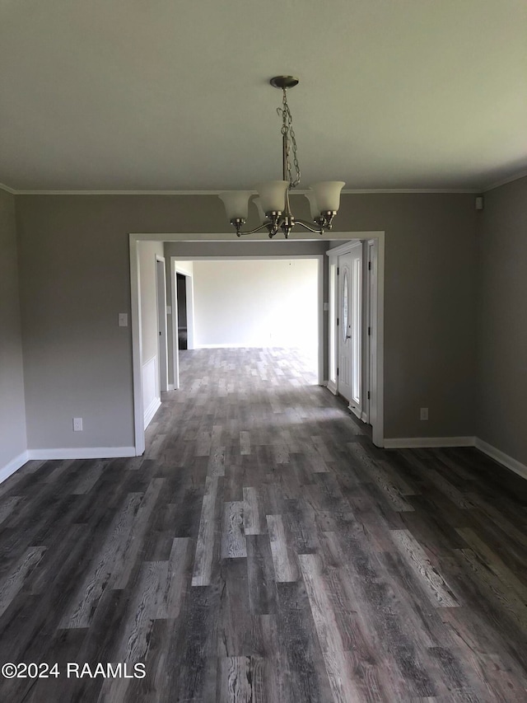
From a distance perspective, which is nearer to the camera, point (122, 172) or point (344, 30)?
point (344, 30)

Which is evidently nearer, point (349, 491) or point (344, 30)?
point (344, 30)

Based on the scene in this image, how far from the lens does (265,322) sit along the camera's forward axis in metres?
13.5

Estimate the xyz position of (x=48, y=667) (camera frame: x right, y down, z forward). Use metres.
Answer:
(-0.88, 1.30, 2.10)

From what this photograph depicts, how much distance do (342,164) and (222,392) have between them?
4.69m

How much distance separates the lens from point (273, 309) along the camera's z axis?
13422 millimetres

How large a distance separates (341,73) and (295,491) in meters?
2.84

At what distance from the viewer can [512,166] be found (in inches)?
150

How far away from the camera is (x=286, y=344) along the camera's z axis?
44.3 feet

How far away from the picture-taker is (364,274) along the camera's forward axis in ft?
19.0

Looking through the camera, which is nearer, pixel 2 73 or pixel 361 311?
pixel 2 73

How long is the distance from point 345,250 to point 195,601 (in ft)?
16.2

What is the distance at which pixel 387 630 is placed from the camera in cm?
228

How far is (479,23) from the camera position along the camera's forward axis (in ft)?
5.87

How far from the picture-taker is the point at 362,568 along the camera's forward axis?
280 centimetres

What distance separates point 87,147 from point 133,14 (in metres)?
1.64

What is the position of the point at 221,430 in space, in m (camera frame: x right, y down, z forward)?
(-0.47, 0.88, 5.67)

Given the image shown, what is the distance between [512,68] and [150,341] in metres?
5.14

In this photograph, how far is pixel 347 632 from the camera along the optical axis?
7.47ft

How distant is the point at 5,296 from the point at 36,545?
86.7 inches

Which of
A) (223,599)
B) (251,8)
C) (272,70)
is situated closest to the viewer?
(251,8)

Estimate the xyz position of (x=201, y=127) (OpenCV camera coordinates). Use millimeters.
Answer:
(-343, -1234, 2812)

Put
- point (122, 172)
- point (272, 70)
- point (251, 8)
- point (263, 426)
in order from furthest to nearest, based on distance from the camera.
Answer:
1. point (263, 426)
2. point (122, 172)
3. point (272, 70)
4. point (251, 8)
